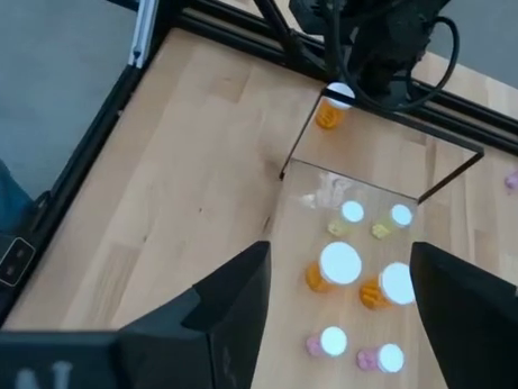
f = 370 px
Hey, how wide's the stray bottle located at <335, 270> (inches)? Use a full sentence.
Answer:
The true width of the stray bottle located at <335, 270> is 1.5 inches.
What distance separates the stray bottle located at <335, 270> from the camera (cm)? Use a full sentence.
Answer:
In this image, the depth of the stray bottle located at <335, 270> is roughly 37.4 centimeters.
